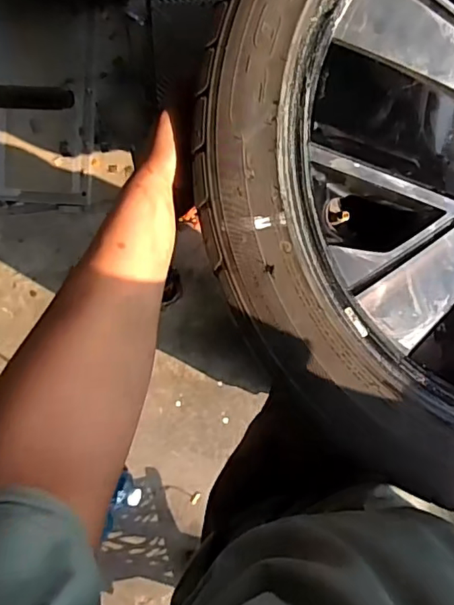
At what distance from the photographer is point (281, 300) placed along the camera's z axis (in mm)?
454

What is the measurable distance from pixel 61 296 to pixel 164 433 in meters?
1.095

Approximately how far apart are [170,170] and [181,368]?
100.0cm

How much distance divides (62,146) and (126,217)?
987mm

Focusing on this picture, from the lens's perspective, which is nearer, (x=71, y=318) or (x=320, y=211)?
(x=71, y=318)

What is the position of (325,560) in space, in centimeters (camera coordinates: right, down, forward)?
(6.9, 17.1, 38.0)

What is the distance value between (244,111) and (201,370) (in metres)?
1.072

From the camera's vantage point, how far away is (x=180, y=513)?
149.0 cm

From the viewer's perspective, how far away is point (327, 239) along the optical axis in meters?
0.473

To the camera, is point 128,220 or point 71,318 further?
point 128,220

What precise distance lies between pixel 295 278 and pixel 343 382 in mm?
97

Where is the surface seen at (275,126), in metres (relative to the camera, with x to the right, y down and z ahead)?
(0.041, -0.148, 0.429)

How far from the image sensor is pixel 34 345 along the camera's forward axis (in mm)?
406

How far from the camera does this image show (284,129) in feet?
1.424

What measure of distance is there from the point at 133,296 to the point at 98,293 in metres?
0.026

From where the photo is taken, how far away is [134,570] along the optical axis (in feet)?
5.076

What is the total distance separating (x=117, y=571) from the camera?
1577mm

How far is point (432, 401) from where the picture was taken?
1.504 ft

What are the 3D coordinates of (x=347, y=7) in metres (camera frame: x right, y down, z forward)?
(0.105, -0.258, 0.430)

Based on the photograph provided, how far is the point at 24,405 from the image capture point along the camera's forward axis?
378mm
